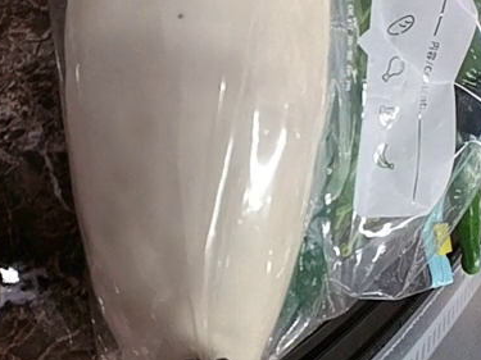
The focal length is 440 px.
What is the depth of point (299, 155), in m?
0.100
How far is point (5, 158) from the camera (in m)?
0.115
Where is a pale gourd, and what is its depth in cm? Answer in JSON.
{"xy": [198, 26], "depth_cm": 8.7}
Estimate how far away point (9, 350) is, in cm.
11.4
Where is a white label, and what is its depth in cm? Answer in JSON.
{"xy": [417, 39], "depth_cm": 11.7}
